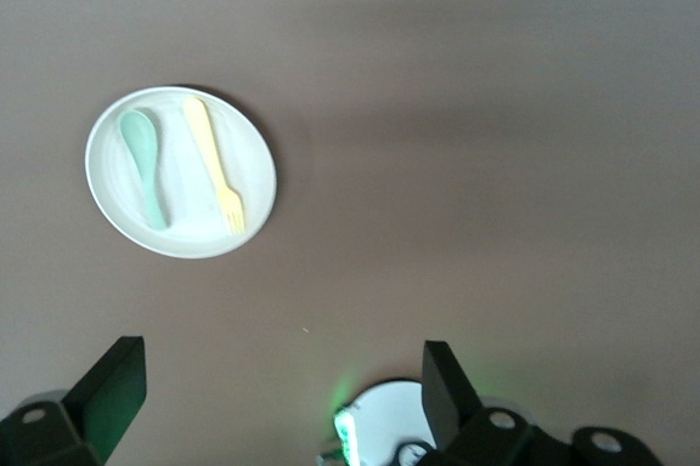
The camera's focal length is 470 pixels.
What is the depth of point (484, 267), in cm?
57.9
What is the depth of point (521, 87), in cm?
48.1
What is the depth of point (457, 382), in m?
0.124
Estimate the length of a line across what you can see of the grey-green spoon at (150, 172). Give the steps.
Actual size ≈ 13.9 cm
Edge pixels: (132, 111), (167, 227)
Size in pixels = √((167 − 132)² + (227 − 111)²) = 121 px
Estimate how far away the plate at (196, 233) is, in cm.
50.0
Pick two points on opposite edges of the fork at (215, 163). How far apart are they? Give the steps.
Actual size ≈ 16.6 cm
Edge pixels: (190, 96), (241, 233)
Size in pixels = √((241 − 190)² + (233 − 96)²) = 146 px
